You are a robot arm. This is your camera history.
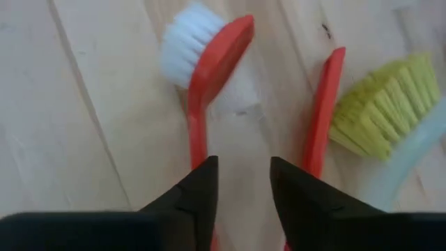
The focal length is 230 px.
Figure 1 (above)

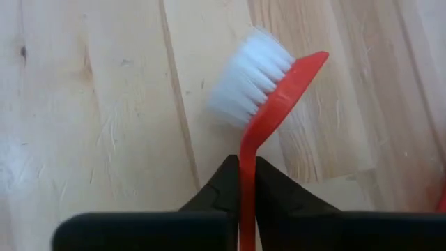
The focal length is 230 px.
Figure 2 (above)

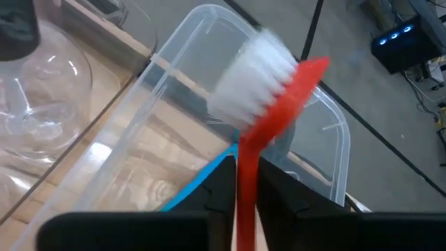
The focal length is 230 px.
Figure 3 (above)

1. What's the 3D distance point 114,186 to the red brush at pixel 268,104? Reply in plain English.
The straight-line distance between point 114,186 and the red brush at pixel 268,104 is 22 cm.
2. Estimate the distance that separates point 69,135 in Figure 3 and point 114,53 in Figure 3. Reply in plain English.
Measured in 3D, the distance from point 69,135 in Figure 3 to point 114,53 in Figure 3 is 11 cm.
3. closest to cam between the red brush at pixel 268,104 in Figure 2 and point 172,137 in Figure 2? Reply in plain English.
When the red brush at pixel 268,104 in Figure 2 and point 172,137 in Figure 2 are compared by distance to the camera, the closer is the red brush at pixel 268,104 in Figure 2.
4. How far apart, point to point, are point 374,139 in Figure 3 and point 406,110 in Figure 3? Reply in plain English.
The Euclidean distance from point 374,139 in Figure 3 to point 406,110 in Figure 3 measures 102 cm.
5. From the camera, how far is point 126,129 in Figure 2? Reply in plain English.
Seen from the camera, point 126,129 in Figure 2 lies at a depth of 12 cm.
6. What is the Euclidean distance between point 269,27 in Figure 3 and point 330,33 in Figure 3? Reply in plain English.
A straight line from point 269,27 in Figure 3 to point 330,33 in Figure 3 would be 91 cm long.
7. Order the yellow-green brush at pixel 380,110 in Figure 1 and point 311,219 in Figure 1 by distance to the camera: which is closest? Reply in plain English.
Looking at the yellow-green brush at pixel 380,110 in Figure 1 and point 311,219 in Figure 1, what sits nearer the lens is point 311,219 in Figure 1.
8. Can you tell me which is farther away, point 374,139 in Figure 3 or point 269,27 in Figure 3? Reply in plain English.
Checking point 374,139 in Figure 3 against point 269,27 in Figure 3, the farther from the camera turns out to be point 374,139 in Figure 3.
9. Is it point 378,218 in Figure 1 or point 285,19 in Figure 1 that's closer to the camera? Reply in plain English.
Comparing how far point 378,218 in Figure 1 and point 285,19 in Figure 1 are from the camera, the nearer is point 378,218 in Figure 1.
